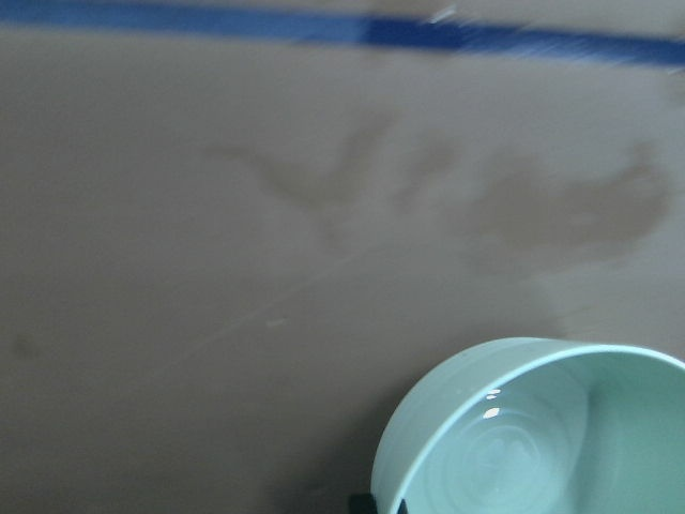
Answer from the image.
**Question:** What's the distance from my viewpoint to the spot at pixel (61, 259)?
[A] 6.1 inches
[B] 9.3 inches
**Answer:** A

**Question:** Work out how far the spot at pixel (234, 156) is from the spot at pixel (126, 448).
[A] 1.1 inches
[B] 4.0 inches
[C] 2.1 inches
**Answer:** B

**Question:** Please give distance of the spot at pixel (9, 95) from the spot at pixel (188, 402).
[A] 4.3 inches
[B] 9.0 inches
**Answer:** A

**Question:** Looking at this photo, what's the depth of the spot at pixel (633, 304)?
[A] 6.9 inches
[B] 1.6 inches
[C] 0.8 inches
[D] 3.3 inches
**Answer:** A

**Question:** For this image, determine the depth of the spot at pixel (9, 95).
[A] 9.4 inches
[B] 5.8 inches
**Answer:** B

**Question:** Report the depth value at the spot at pixel (126, 448).
[A] 3.0 inches
[B] 6.4 inches
[C] 4.4 inches
**Answer:** B

**Question:** Looking at this photo, what's the depth of the spot at pixel (234, 156)?
[A] 6.1 inches
[B] 1.3 inches
[C] 2.8 inches
**Answer:** A

